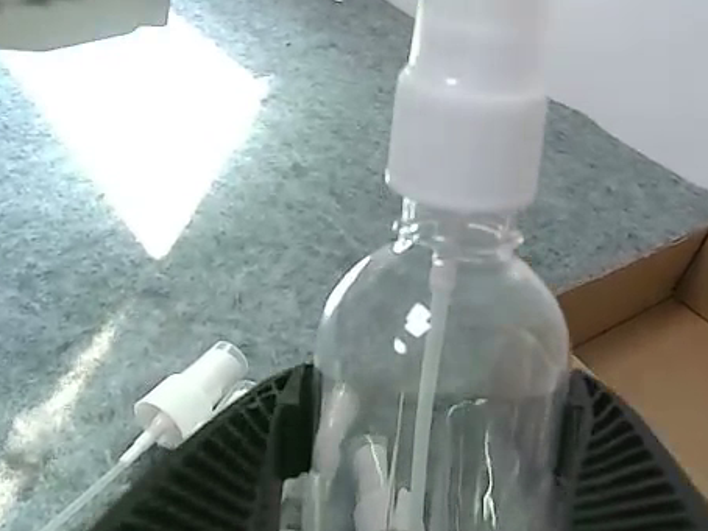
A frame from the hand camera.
additional distance the point at (145, 287) beyond the bottle @ (434, 366)	20.1 cm
the point at (226, 151) camera depth	39.0 cm
nearest pick (the point at (584, 251), the point at (507, 377))	The point at (507, 377)
the point at (144, 349) or the point at (465, 503) farther away	The point at (144, 349)
